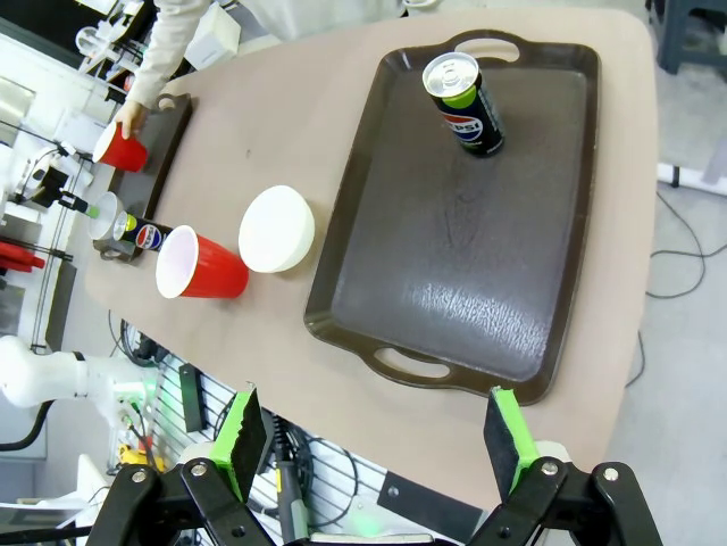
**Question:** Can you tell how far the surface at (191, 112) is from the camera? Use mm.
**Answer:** Roughly 784 millimetres from the viewpoint.

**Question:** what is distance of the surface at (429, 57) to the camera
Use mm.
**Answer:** The camera is 475 millimetres from the surface at (429, 57).

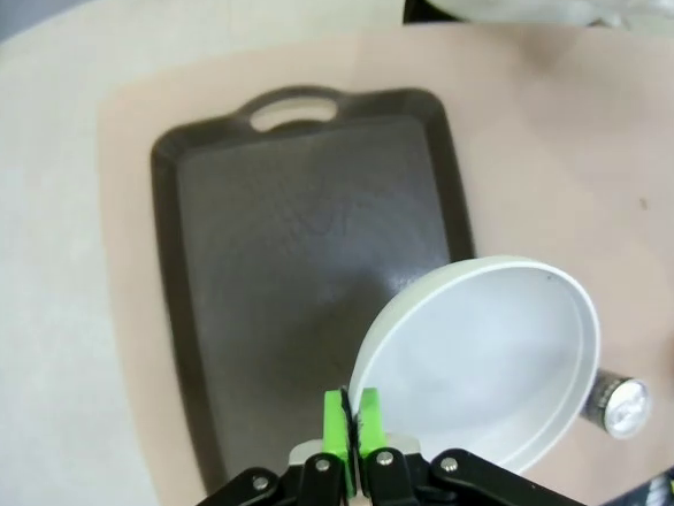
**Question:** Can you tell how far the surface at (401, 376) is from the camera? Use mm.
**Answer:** Roughly 165 millimetres from the viewpoint.

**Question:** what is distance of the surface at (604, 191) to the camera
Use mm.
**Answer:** The camera is 436 millimetres from the surface at (604, 191).

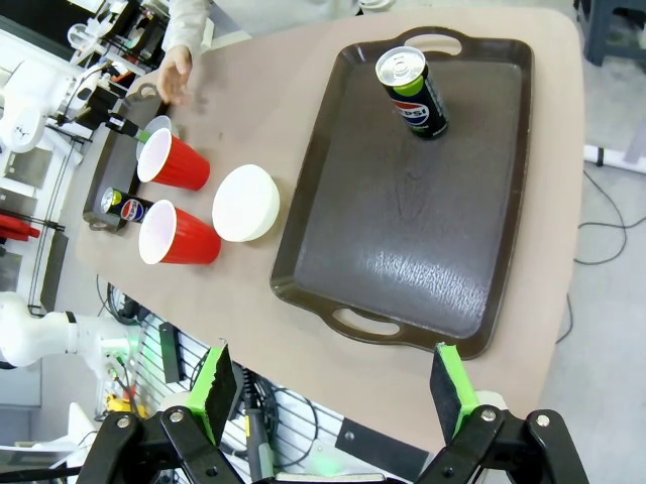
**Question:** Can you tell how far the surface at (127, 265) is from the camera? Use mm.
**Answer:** Roughly 737 millimetres from the viewpoint.

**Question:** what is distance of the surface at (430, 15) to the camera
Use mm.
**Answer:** The camera is 459 millimetres from the surface at (430, 15).

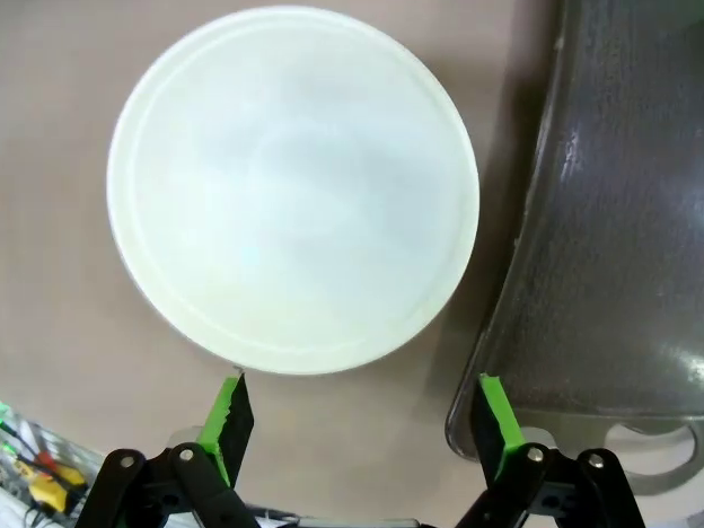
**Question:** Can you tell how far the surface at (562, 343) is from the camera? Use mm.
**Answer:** Roughly 174 millimetres from the viewpoint.

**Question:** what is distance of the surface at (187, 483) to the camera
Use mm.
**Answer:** The camera is 78 millimetres from the surface at (187, 483).

